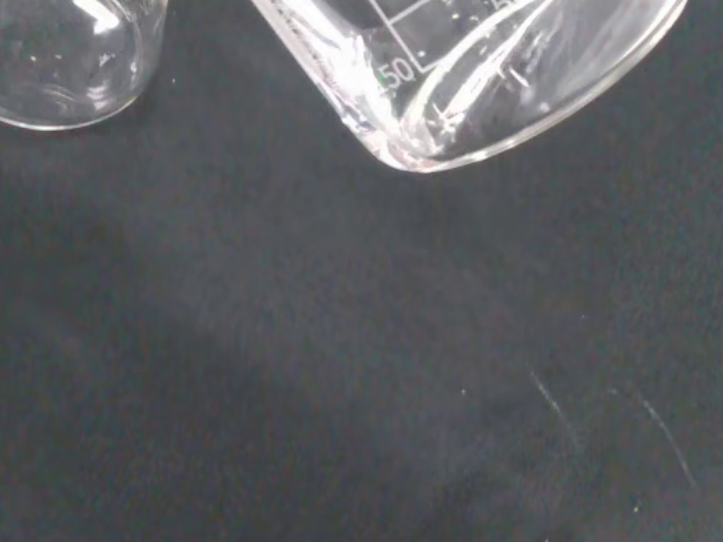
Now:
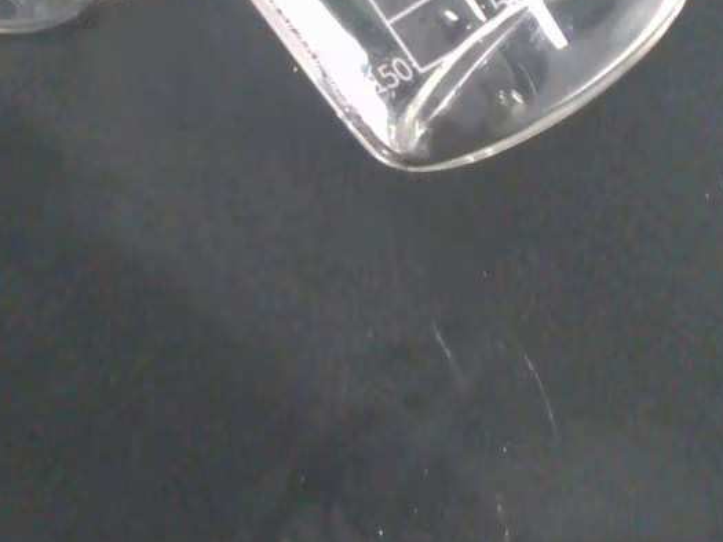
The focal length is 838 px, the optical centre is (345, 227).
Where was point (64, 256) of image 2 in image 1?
[135, 341]
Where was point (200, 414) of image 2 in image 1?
[289, 495]
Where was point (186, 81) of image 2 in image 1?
[243, 153]
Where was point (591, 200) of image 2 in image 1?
[694, 224]
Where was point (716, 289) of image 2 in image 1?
out of view
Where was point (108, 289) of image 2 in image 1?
[182, 370]
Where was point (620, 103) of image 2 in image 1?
[711, 120]
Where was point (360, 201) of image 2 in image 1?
[436, 253]
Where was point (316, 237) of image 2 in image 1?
[393, 295]
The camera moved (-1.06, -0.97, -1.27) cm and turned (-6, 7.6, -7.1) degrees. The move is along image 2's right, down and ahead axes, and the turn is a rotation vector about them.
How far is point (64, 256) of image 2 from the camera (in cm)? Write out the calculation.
Match in image 1: (135, 341)
Lens distortion: small
Corrected for the turn = (135, 341) rotated by (6, -7.6, 7.1) degrees = (7, 221)
Disparity in x = 7 − 64 = -57 px
Pixels from centre = 7 − 345 = -338 px
Depth = (focal length × move right − pixels from centre × move ahead) / disparity = (838 × (-1.06) − (-338) × (-1.27)) / (-57) = (-888.28 − 429.26) / (-57) = -1317.54 / (-57) = 23.1 cm
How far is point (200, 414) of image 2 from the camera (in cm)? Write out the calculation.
Match in image 1: (289, 495)
Lens distortion: small
Corrected for the turn = (289, 495) rotated by (6, -7.6, 7.1) degrees = (152, 390)
Disparity in x = 152 − 200 = -48 px
Pixels from centre = 152 − 345 = -193 px
Depth = (focal length × move right − pixels from centre × move ahead) / disparity = (838 × (-1.06) − (-193) × (-1.27)) / (-48) = (-888.28 − 245.11) / (-48) = -1133.39 / (-48) = 23.6 cm
